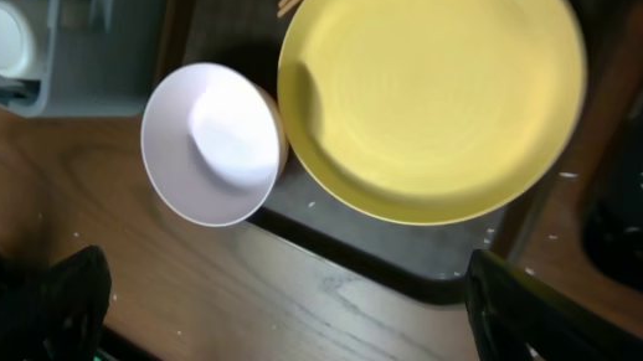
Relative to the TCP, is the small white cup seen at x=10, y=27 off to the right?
No.
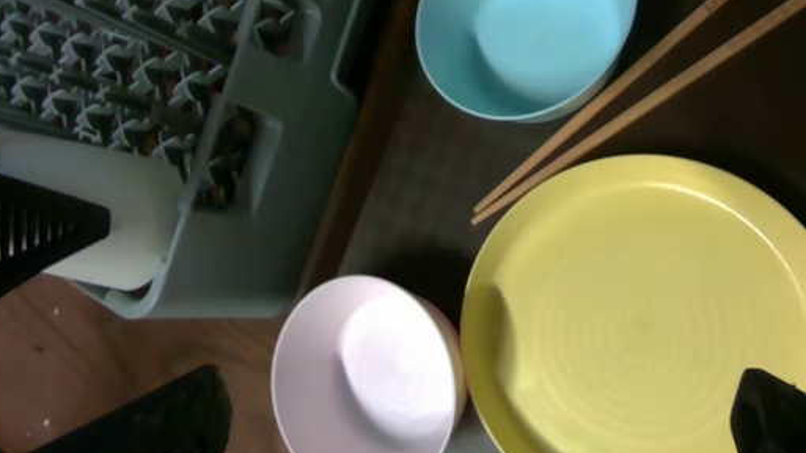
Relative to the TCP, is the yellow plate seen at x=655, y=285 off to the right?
Yes.
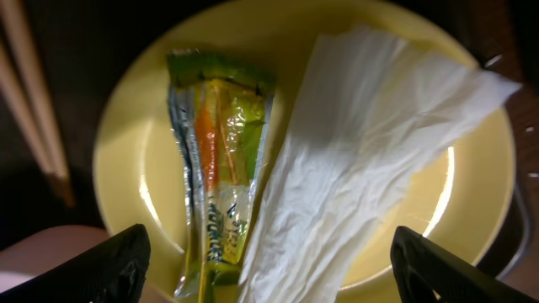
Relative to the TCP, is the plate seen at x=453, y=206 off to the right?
Yes.
